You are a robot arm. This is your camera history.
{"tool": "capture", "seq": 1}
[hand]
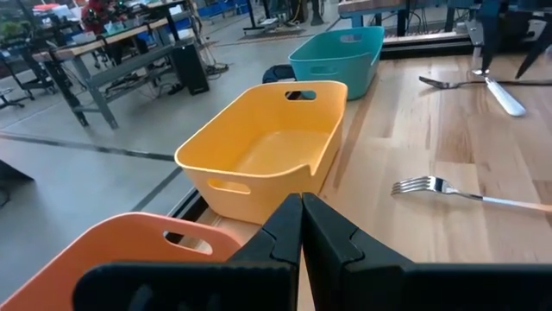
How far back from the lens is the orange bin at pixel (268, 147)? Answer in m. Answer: roughly 0.40 meters
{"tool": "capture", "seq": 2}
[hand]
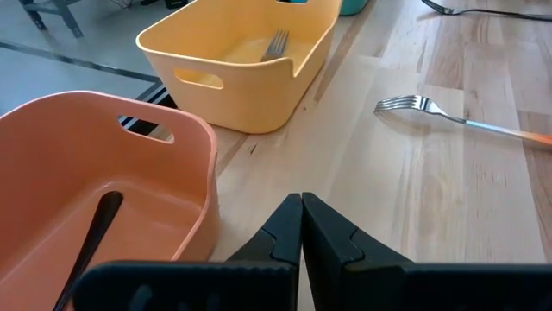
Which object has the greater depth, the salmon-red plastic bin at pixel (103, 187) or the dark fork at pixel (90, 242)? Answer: the salmon-red plastic bin
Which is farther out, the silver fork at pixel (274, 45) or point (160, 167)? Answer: the silver fork at pixel (274, 45)
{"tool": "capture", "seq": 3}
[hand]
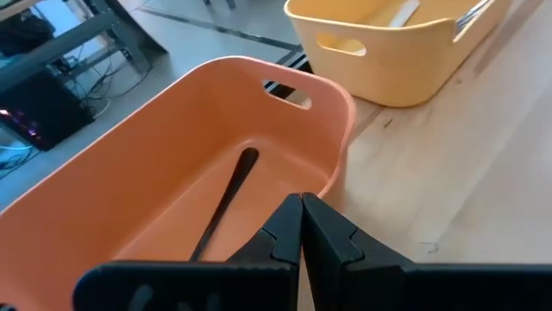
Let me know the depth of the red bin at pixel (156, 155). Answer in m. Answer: roughly 0.22 meters
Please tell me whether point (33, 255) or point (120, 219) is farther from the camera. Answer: point (120, 219)
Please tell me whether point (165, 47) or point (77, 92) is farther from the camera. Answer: point (165, 47)
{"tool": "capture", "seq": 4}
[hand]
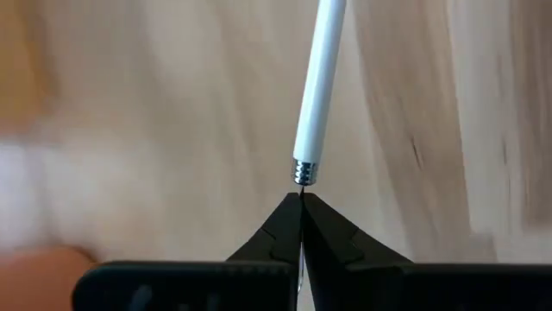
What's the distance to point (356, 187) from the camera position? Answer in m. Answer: roughly 0.15 meters
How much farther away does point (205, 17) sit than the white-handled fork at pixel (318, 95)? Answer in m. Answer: roughly 0.06 meters
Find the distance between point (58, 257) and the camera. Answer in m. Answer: roughly 0.17 meters
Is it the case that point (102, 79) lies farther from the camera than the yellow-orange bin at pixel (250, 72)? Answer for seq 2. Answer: yes
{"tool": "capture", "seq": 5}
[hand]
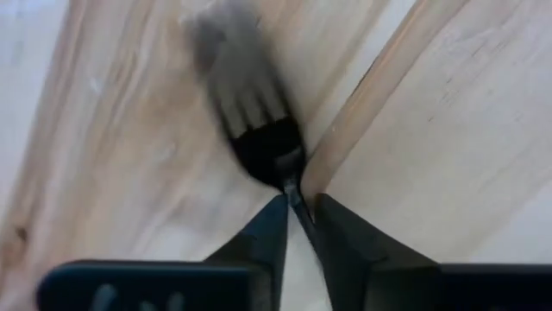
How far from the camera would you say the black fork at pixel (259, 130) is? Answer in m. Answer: roughly 0.09 meters
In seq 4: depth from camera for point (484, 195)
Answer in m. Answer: roughly 0.14 meters
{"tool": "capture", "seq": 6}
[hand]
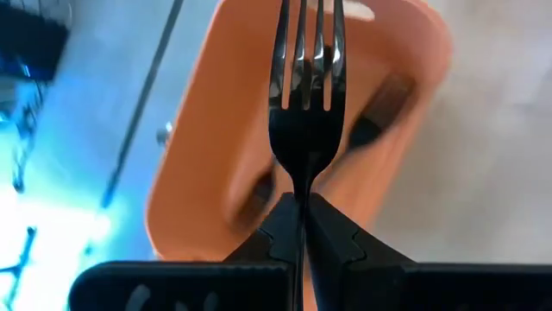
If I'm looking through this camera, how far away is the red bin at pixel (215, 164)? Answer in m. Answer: roughly 0.24 meters
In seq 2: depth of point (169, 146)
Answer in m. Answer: roughly 0.18 meters
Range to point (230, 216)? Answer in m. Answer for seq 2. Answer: roughly 0.20 meters
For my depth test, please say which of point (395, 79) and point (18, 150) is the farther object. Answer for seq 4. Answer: point (18, 150)
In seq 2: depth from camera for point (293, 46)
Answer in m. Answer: roughly 0.37 meters
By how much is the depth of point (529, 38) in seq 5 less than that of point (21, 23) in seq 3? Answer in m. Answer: 2.35 meters
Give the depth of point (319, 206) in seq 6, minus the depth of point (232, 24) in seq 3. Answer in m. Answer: -2.76 meters
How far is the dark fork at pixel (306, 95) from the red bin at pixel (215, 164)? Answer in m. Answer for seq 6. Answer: roughly 0.16 meters
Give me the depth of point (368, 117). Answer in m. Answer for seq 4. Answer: roughly 0.15 meters
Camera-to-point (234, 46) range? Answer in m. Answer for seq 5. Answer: roughly 0.08 meters
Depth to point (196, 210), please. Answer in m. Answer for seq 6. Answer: roughly 0.23 meters
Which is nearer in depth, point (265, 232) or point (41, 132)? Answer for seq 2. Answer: point (265, 232)
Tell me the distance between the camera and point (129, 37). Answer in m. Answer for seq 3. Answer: roughly 2.73 meters
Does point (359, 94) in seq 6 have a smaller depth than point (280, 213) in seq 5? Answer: no
